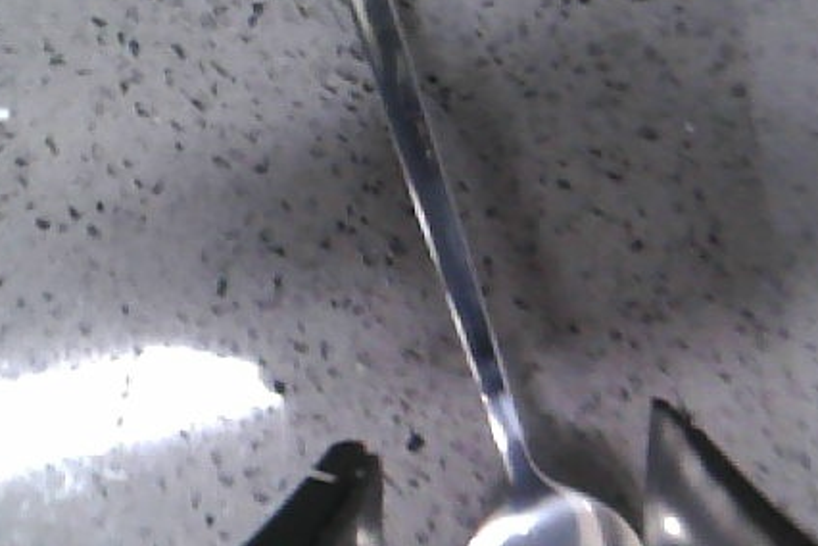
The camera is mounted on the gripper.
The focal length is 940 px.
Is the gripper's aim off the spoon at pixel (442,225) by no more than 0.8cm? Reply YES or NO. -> NO
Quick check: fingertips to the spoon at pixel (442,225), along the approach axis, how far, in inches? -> 2.5in
